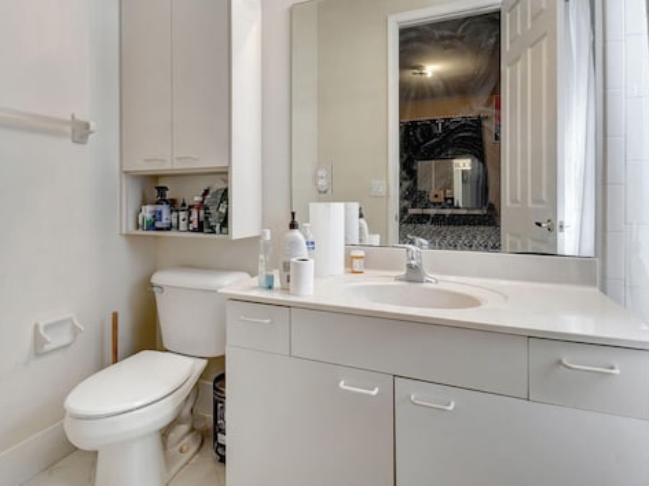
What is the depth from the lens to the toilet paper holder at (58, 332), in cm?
160.6
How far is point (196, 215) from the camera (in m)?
1.80
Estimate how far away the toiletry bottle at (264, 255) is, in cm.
135.8
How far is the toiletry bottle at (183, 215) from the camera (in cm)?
182.6
